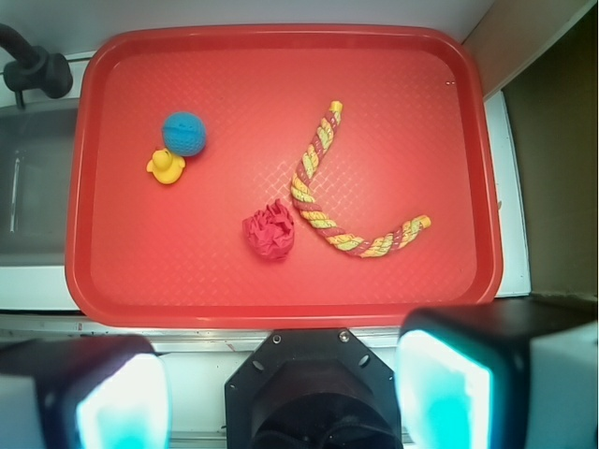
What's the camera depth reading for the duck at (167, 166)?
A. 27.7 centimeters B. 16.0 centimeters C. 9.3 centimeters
A
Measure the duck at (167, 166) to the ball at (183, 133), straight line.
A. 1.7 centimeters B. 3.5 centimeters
B
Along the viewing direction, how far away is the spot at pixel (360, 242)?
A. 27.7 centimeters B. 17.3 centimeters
A
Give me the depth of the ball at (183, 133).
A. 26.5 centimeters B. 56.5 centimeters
A
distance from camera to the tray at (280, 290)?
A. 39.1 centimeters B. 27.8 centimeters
B
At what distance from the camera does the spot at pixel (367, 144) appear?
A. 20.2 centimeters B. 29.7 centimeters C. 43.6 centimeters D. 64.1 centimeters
B
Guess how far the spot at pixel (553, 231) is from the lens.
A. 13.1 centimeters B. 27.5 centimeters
B
